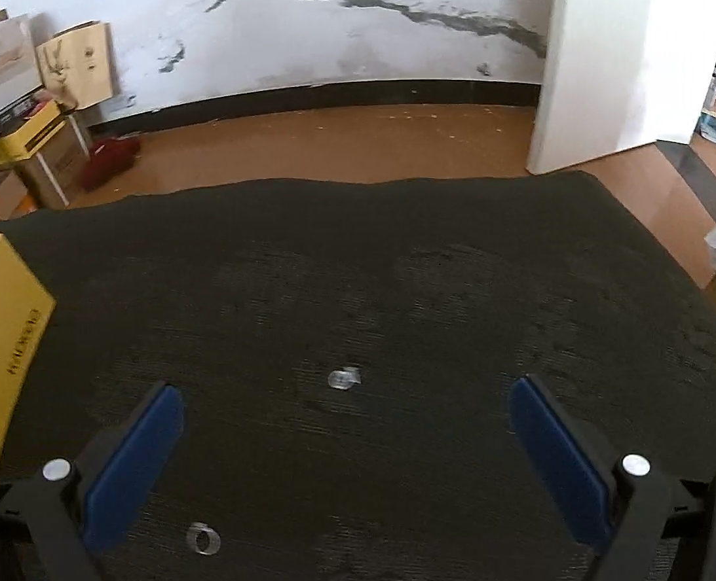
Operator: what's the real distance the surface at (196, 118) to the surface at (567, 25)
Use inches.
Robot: 57 inches
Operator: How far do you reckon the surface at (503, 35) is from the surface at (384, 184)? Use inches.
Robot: 50 inches
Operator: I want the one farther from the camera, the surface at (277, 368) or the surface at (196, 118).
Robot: the surface at (196, 118)
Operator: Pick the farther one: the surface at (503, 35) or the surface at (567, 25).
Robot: the surface at (503, 35)
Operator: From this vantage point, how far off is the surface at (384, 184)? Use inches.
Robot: 17 inches
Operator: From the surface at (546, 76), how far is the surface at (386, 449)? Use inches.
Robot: 42 inches
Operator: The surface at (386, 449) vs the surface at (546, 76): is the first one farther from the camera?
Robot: nope
